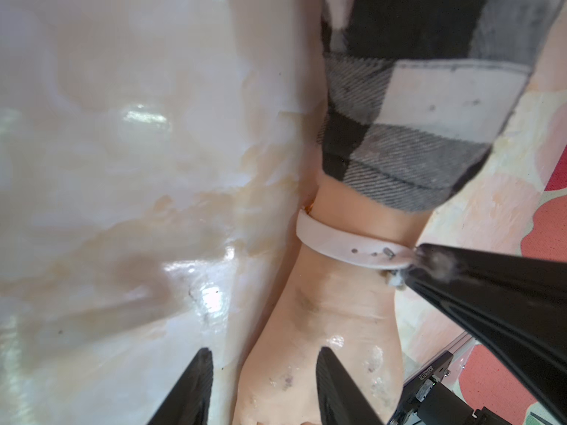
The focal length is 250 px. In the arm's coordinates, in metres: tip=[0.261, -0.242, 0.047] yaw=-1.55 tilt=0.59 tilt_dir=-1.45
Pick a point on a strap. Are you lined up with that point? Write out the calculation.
Strap: pixel (369, 252)
Going straight down, the gripper lands at: (229, 304)
Error right in the image ≈ 0.046 m
Error up in the image ≈ 0.032 m
Image right, in the arm's axes = (cos(yaw), sin(yaw)) = (cos(-1.55), sin(-1.55)) = (0.021, -1.000)
Image up, in the arm's axes = (-sin(yaw), cos(yaw)) = (1.000, 0.021)
Move = error right × image right + error up × image up = 0.046 × (0.021, -1.000) + 0.032 × (1.000, 0.021) = (0.033, -0.045) m
New position = tip + move = (0.261, -0.242) + (0.033, -0.045) = (0.294, -0.287) m
Distance to move = √(0.033² + (-0.045)²) = 0.056 m
Lined up (within 0.02 m)? 0.056 ≥ 0.02, so no
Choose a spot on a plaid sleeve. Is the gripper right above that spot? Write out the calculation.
Plaid sleeve: pixel (431, 63)
Going straight down, the gripper lands at: (229, 304)
Error right in the image ≈ 0.039 m
Error up in the image ≈ 0.093 m
Image right, in the arm's axes = (cos(yaw), sin(yaw)) = (cos(-1.55), sin(-1.55)) = (0.021, -1.000)
Image up, in the arm's axes = (-sin(yaw), cos(yaw)) = (1.000, 0.021)
Move = error right × image right + error up × image up = 0.039 × (0.021, -1.000) + 0.093 × (1.000, 0.021) = (0.094, -0.037) m
New position = tip + move = (0.261, -0.242) + (0.094, -0.037) = (0.355, -0.279) m
Distance to move = √(0.094² + (-0.037)²) = 0.101 m
Lined up (within 0.02 m)? 0.101 ≥ 0.02, so no
